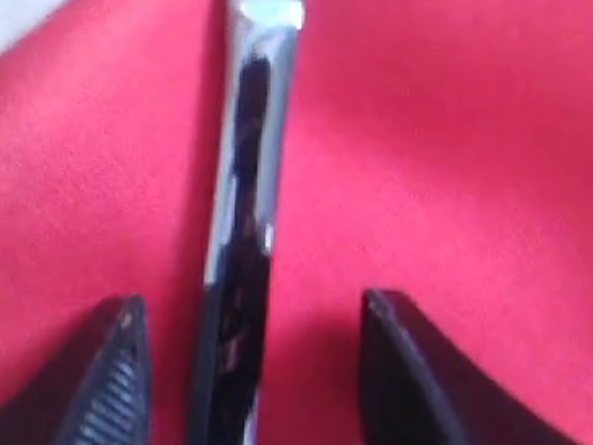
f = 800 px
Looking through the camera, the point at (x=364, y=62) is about 12.1 cm away.
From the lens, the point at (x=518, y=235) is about 12.8 cm away.
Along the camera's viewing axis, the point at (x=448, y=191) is 12.6 cm out.
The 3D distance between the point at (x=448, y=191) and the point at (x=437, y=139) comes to 0.8 cm.
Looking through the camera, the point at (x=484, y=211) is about 12.7 cm away.
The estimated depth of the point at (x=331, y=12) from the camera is 11.9 cm.
